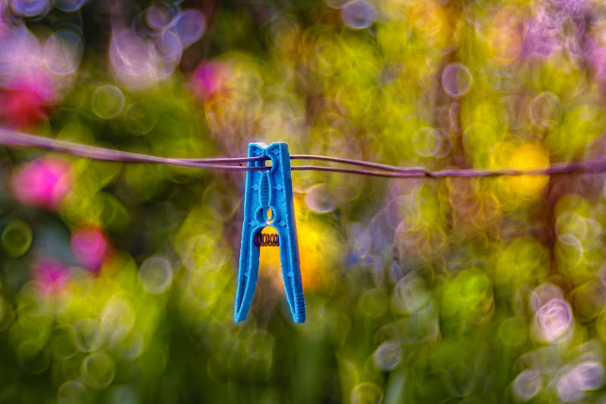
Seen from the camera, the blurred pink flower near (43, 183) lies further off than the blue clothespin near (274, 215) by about 28 centimeters.
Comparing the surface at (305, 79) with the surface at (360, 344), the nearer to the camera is the surface at (360, 344).
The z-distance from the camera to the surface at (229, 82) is 78 centimeters.
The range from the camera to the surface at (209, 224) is 74 centimeters.
